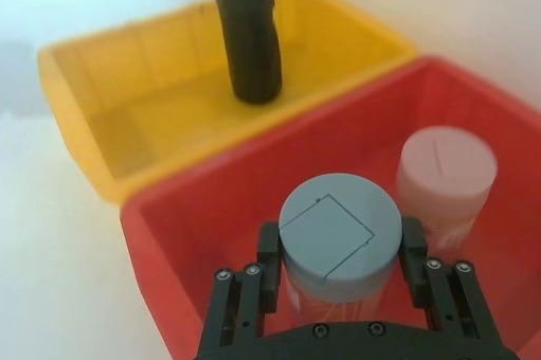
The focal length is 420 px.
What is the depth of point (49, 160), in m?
0.33
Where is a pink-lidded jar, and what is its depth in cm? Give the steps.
Pixel: (446, 174)
Edge pixels: (399, 171), (482, 206)
Span in pixels = √((482 − 399)² + (206 − 171)²) = 90 px
Actual span ≈ 4.5 cm
Distance from the camera = focal length × actual span ÷ span in pixels = 420 × 4.5 ÷ 90 = 21.0 cm
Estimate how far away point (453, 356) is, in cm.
10.3
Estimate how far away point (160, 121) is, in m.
0.36
